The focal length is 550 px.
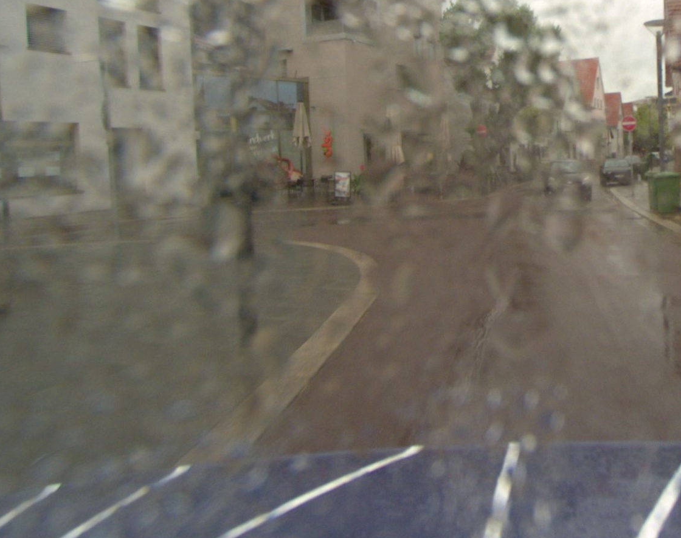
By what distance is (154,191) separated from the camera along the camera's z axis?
76.9 ft

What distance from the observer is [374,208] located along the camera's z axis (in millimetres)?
19067

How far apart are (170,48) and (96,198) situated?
617 centimetres

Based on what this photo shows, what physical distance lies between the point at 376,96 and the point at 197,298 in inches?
856

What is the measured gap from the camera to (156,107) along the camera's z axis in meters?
23.0

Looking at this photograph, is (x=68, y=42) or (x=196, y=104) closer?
(x=68, y=42)

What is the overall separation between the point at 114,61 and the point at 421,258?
55.0ft

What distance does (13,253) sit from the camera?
13465mm

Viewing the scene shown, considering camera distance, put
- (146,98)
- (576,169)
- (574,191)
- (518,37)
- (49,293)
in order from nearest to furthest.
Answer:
(49,293) → (574,191) → (576,169) → (146,98) → (518,37)

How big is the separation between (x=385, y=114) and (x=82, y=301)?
22032mm

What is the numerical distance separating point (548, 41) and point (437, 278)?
23.5 metres

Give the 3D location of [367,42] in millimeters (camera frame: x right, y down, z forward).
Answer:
(1287, -10813, 26285)

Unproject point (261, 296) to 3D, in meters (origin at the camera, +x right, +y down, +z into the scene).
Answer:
(-0.83, 0.30, 7.61)

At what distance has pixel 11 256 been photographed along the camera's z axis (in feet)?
42.6

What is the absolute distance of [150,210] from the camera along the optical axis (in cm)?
2338

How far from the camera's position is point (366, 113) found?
26.8 meters

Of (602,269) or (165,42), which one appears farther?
(165,42)

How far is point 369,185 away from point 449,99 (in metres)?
21.6

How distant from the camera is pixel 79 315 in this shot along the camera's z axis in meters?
7.30

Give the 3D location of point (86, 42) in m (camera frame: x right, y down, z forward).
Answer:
(-7.99, -7.65, 20.83)

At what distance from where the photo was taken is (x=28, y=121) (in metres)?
20.0

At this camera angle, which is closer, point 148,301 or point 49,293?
point 148,301

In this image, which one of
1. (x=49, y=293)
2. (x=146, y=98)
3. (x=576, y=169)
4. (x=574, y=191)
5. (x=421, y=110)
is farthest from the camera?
(x=421, y=110)
